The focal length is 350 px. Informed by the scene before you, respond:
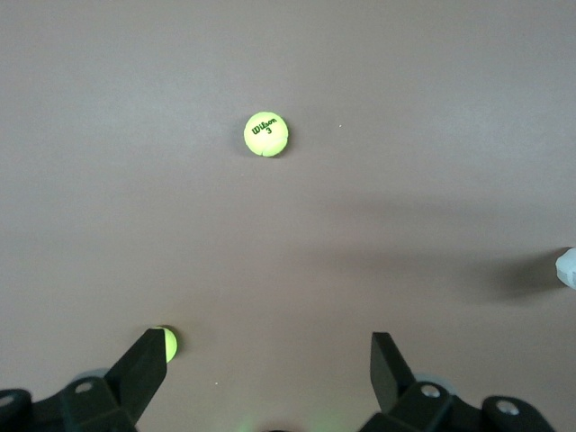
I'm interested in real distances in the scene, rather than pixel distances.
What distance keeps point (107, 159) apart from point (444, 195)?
583 mm

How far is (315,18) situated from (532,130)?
1.330 feet

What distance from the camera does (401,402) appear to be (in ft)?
0.334

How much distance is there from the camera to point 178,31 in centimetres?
55.7

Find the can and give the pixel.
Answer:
(567, 266)

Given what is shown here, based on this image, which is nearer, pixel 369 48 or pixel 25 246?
pixel 369 48

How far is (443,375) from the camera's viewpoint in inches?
26.17

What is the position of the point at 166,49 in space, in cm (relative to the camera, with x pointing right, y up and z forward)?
(-20.1, 27.6, 56.2)

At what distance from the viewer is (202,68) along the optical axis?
22.32 inches

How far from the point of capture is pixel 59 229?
618 mm

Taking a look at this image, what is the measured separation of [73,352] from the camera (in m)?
0.662

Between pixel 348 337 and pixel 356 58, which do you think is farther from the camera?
pixel 348 337

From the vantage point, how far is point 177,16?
0.553m

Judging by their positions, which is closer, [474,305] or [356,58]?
[356,58]

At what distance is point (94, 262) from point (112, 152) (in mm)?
202

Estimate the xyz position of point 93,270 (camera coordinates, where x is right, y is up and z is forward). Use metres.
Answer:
(-0.360, -0.092, 0.631)

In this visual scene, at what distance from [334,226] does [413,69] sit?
0.946ft

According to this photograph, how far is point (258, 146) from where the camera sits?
1.759 feet
